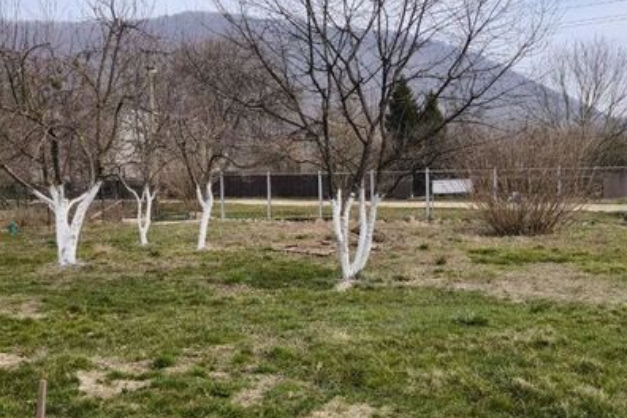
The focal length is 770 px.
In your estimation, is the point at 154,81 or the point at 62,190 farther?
the point at 154,81

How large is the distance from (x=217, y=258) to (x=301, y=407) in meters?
8.31

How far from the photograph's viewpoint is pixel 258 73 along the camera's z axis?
10.5 meters

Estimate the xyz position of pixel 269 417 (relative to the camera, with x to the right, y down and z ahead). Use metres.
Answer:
(-0.26, 1.23, 4.55)

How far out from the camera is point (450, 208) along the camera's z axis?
25.5 metres

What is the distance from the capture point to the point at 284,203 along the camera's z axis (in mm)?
35263

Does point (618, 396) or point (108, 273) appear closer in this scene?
point (618, 396)

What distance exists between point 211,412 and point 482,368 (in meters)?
1.96

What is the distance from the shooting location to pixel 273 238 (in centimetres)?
1691

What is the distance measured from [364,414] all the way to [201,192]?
12.9m

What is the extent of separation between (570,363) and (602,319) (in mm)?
1777

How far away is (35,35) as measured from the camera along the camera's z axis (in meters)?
13.2

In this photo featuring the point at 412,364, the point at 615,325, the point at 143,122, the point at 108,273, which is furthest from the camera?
the point at 143,122

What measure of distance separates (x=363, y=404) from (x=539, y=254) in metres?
8.16

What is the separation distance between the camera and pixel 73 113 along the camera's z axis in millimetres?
12704

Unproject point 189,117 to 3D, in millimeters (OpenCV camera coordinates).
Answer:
(-2378, -1740, 14919)

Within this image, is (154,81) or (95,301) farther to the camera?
(154,81)

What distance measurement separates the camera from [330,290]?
363 inches

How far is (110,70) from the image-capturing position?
12.8 metres

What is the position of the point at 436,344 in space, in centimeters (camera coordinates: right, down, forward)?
(98, 109, 617)

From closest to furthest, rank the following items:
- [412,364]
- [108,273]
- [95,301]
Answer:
[412,364] → [95,301] → [108,273]

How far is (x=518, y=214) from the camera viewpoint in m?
15.7

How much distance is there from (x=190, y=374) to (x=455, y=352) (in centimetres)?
200
